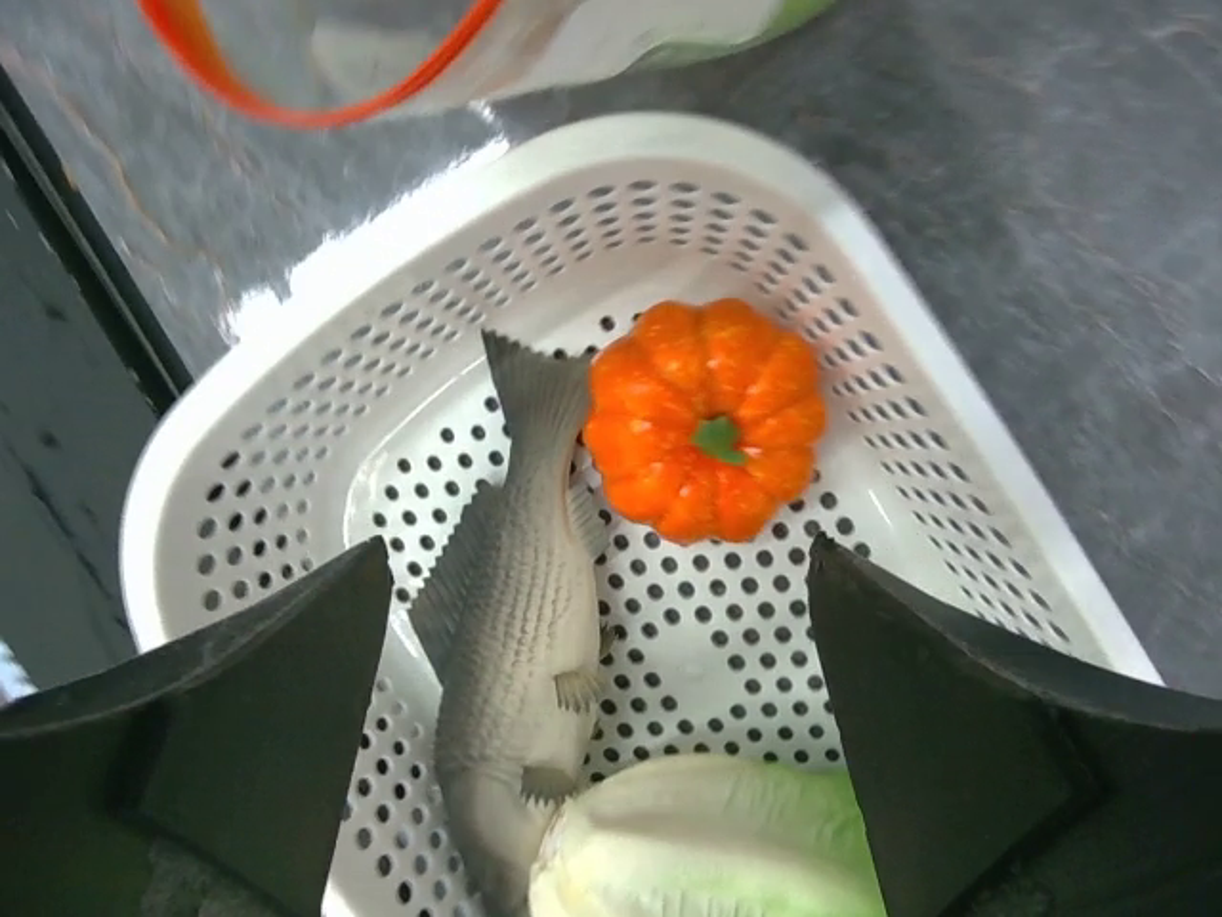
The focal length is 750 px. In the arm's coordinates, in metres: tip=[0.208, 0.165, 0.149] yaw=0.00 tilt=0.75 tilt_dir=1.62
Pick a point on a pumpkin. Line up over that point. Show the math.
Pumpkin: pixel (707, 421)
Going straight down, the gripper lands at: (614, 491)
Gap right in the image ≈ 0.029 m
Gap up in the image ≈ 0.023 m
Image right, in the arm's axes = (cos(yaw), sin(yaw)) = (cos(0.00), sin(0.00)) = (1.000, 0.000)
Image up, in the arm's axes = (-sin(yaw), cos(yaw)) = (0.000, 1.000)
Move = gap right * image right + gap up * image up = 0.029 * (1.000, 0.000) + 0.023 * (0.000, 1.000) = (0.029, 0.023) m
Target = tip + move = (0.208, 0.165) + (0.029, 0.023) = (0.237, 0.188) m
Distance to move = sqrt(0.029^2 + 0.023^2) = 0.037 m
Lined up to begin with (within 0.02 m)? 0.037 >= 0.02, so no
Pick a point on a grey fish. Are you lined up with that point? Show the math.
Grey fish: pixel (503, 616)
Going straight down, the gripper lands at: (614, 491)
Gap right in the image ≈ -0.041 m
Gap up in the image ≈ -0.049 m
Image right, in the arm's axes = (cos(yaw), sin(yaw)) = (cos(0.00), sin(0.00)) = (1.000, 0.000)
Image up, in the arm's axes = (-sin(yaw), cos(yaw)) = (0.000, 1.000)
Move = gap right * image right + gap up * image up = -0.041 * (1.000, 0.000) + (-0.049) * (0.000, 1.000) = (-0.041, -0.049) m
Target = tip + move = (0.208, 0.165) + (-0.041, -0.049) = (0.167, 0.116) m
Distance to move = sqrt((-0.041)^2 + (-0.049)^2) = 0.064 m
Lined up (within 0.02 m)? 0.064 >= 0.02, so no
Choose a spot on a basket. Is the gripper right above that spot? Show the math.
Basket: pixel (346, 428)
Going straight down, the gripper lands at: (614, 491)
Gap right in the image ≈ -0.099 m
Gap up in the image ≈ 0.018 m
Image right, in the arm's axes = (cos(yaw), sin(yaw)) = (cos(0.00), sin(0.00)) = (1.000, 0.000)
Image up, in the arm's axes = (-sin(yaw), cos(yaw)) = (0.000, 1.000)
Move = gap right * image right + gap up * image up = -0.099 * (1.000, 0.000) + 0.018 * (0.000, 1.000) = (-0.099, 0.018) m
Target = tip + move = (0.208, 0.165) + (-0.099, 0.018) = (0.109, 0.183) m
Distance to move = sqrt((-0.099)^2 + 0.018^2) = 0.101 m
Lined up (within 0.02 m)? 0.101 >= 0.02, so no
